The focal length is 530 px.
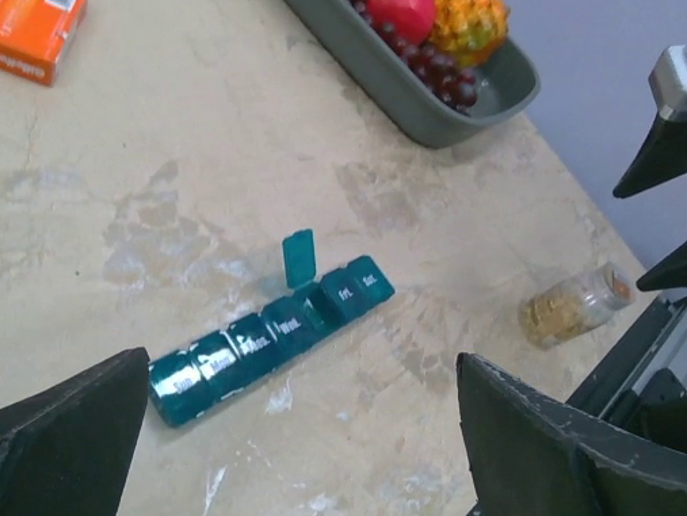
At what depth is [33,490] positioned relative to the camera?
0.087 m

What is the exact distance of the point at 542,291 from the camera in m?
0.559

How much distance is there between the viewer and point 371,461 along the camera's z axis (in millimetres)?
360

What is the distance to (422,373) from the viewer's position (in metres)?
0.422

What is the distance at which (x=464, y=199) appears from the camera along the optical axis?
0.572 metres

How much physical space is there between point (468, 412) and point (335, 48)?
51.0cm

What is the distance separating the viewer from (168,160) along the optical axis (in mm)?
402

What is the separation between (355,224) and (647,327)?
16.03 inches

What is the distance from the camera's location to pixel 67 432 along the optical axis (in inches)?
3.89

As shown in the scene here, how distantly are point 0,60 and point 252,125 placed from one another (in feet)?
0.627

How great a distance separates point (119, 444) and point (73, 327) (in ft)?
0.692

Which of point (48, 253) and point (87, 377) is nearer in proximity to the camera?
point (87, 377)

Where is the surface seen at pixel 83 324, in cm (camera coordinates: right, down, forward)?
(-15.6, 4.0, 30.9)

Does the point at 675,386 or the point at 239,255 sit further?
the point at 675,386

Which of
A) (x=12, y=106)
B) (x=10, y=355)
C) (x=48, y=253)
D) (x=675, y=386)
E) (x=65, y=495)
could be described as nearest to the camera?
(x=65, y=495)

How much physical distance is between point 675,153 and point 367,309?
0.275m

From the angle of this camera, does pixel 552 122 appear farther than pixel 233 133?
Yes

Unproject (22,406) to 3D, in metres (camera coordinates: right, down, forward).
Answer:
(-0.061, 0.028, 0.097)

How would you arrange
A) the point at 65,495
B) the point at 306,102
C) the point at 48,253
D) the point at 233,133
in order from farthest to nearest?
the point at 306,102 > the point at 233,133 > the point at 48,253 > the point at 65,495

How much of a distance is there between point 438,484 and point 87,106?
1.247 ft

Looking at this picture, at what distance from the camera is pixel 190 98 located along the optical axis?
1.466 feet

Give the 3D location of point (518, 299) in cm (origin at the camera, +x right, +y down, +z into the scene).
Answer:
(17.5, 4.2, 53.2)

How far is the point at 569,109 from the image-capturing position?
2.464ft
